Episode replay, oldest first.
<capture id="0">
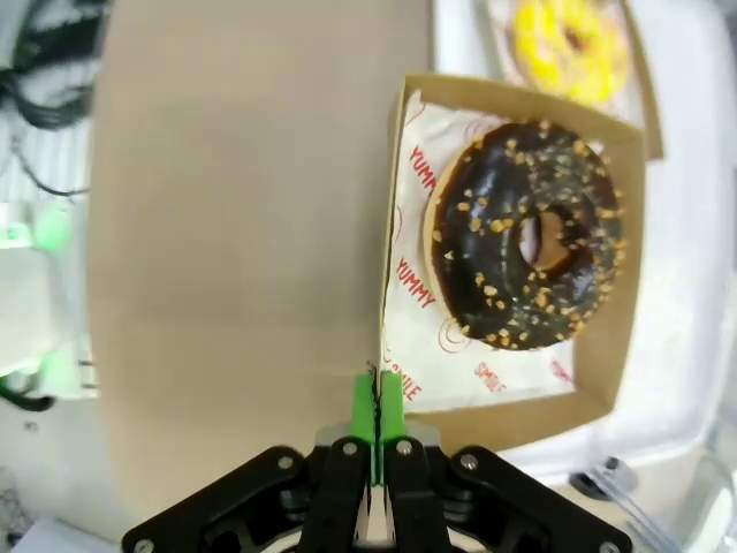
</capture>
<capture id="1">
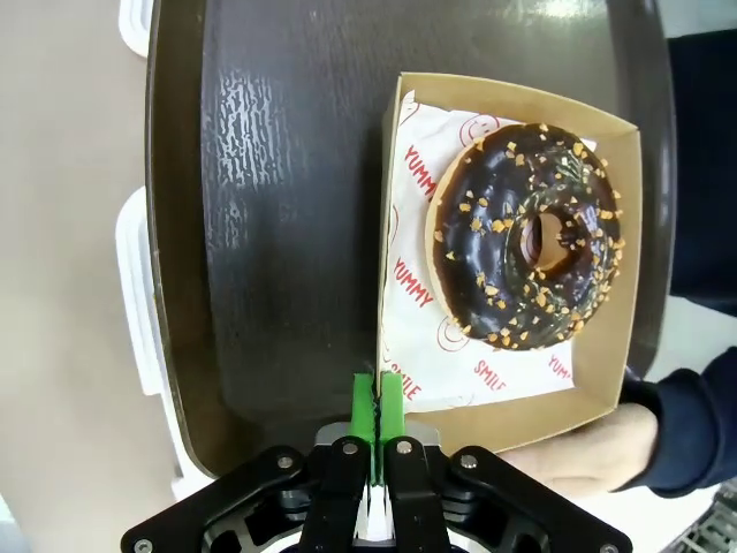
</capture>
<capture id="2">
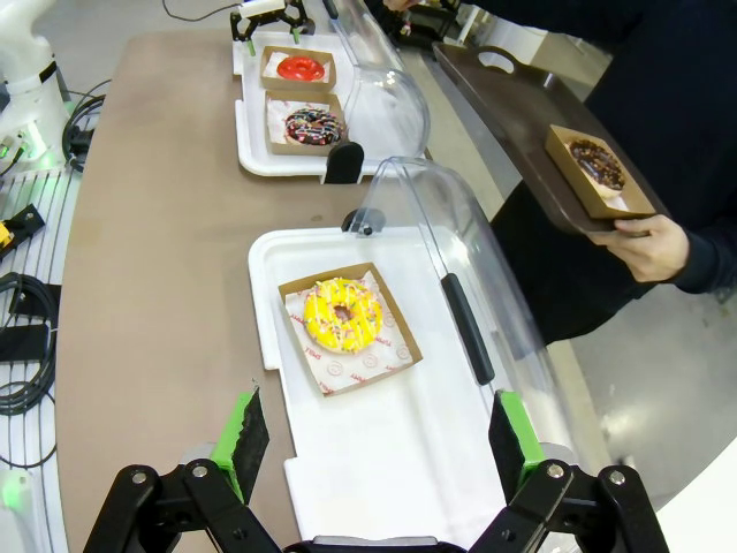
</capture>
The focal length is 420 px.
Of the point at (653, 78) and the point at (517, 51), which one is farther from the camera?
the point at (517, 51)
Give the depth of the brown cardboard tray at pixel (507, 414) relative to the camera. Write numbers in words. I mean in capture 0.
one hundred ninety-one millimetres
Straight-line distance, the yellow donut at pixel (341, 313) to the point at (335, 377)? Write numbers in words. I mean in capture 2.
seventy-three millimetres
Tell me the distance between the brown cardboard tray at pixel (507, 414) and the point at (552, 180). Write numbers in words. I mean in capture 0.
one hundred fourteen millimetres
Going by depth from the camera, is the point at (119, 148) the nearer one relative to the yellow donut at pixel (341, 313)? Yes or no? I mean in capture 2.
no
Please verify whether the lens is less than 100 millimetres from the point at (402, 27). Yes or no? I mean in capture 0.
no
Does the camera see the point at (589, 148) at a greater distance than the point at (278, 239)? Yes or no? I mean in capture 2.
no
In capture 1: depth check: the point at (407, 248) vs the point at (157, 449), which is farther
the point at (157, 449)
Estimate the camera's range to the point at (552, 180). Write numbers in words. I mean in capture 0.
one hundred forty millimetres
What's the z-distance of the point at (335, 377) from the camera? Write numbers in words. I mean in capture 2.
four hundred sixty-three millimetres
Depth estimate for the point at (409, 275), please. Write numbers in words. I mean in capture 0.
one hundred seventy-one millimetres
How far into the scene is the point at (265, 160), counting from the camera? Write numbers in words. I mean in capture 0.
two hundred sixty-four millimetres
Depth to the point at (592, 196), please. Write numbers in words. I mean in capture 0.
one hundred forty-five millimetres
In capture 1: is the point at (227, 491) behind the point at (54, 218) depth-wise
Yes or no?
no
